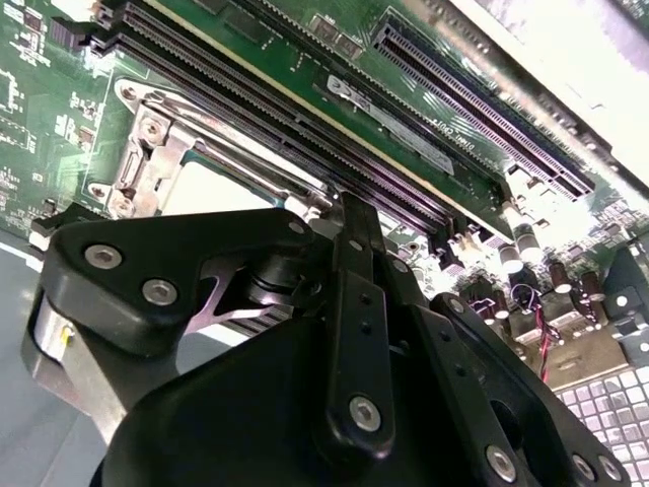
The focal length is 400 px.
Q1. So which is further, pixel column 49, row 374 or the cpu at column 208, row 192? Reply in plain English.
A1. The cpu at column 208, row 192, it's more distant.

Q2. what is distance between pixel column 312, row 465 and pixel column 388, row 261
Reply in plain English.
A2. Estimated: 3.0 inches.

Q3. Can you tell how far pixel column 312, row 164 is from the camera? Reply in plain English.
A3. Estimated at 5.9 inches.

